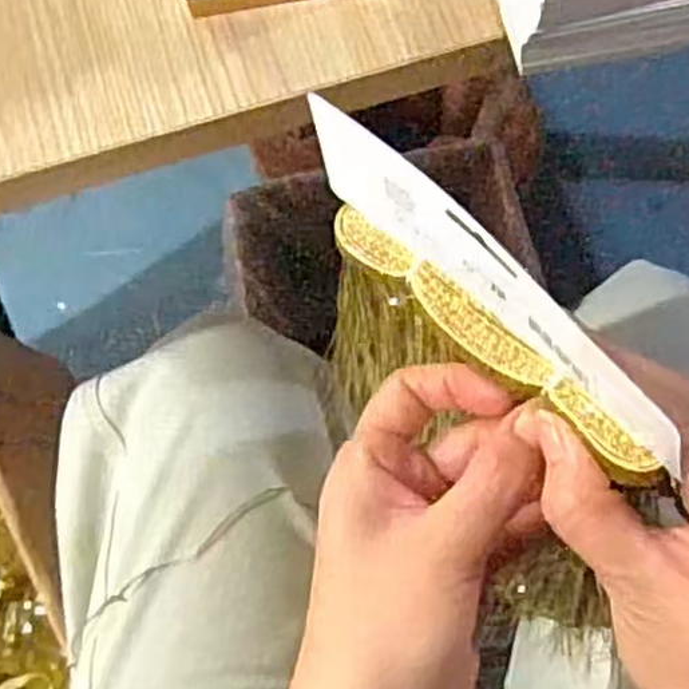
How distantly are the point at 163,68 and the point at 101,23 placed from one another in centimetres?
4.0

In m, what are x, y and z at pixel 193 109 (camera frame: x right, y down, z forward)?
(-0.064, -0.102, 0.392)

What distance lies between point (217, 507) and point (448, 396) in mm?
229

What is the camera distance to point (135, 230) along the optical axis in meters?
1.19

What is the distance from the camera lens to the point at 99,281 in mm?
1186

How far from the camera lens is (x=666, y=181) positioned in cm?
119.0

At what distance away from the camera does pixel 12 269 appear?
114.1 centimetres

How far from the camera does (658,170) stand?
1182 millimetres

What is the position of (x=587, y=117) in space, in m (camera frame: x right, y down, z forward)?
(0.317, -0.297, 1.158)

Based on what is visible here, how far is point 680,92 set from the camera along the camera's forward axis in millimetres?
1089

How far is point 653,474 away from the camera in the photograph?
0.28m

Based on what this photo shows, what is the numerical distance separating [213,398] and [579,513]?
1.027 feet

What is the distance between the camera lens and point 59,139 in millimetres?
391

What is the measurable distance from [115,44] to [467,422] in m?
0.23

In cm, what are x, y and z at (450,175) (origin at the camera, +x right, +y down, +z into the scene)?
(10.3, -16.5, 87.7)

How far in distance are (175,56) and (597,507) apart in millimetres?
259

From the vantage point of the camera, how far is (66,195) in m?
1.14
